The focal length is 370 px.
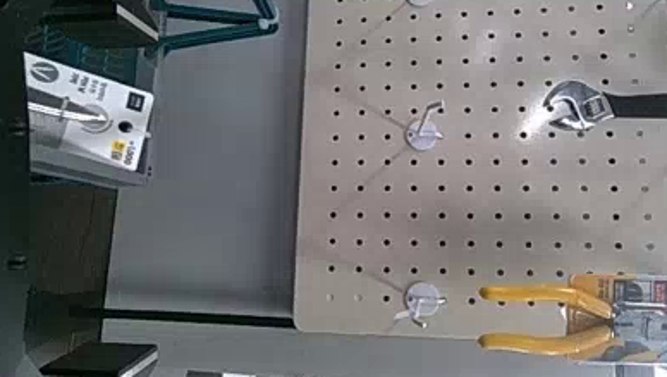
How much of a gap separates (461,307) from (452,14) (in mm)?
327

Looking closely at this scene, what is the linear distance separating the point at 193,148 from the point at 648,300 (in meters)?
0.495

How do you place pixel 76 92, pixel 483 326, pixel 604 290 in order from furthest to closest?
pixel 483 326 → pixel 76 92 → pixel 604 290

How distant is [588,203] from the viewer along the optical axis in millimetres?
367

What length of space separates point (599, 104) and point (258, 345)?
417mm

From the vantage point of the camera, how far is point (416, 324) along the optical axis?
0.373 meters

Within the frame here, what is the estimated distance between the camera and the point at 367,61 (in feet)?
1.421

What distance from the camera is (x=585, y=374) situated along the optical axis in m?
0.370

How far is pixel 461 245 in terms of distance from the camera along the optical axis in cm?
38.0

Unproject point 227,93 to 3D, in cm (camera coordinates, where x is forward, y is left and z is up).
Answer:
(49.4, 13.8, 12.4)

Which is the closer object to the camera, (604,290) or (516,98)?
(604,290)

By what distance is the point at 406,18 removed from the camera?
1.427 feet

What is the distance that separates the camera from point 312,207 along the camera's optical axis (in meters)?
0.412

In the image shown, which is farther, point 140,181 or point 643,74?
point 643,74

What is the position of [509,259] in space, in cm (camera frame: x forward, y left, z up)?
(37.0, -18.0, -7.2)

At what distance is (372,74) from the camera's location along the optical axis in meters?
0.429

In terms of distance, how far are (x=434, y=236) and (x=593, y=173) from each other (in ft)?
0.580

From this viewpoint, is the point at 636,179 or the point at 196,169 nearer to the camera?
the point at 636,179

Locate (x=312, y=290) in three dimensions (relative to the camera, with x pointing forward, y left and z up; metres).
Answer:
(0.396, 0.023, -0.109)

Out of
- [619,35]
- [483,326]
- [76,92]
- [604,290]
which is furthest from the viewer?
[619,35]

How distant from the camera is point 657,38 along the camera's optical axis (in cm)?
38.5

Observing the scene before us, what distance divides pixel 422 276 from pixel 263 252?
190 mm

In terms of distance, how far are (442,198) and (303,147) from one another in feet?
0.540
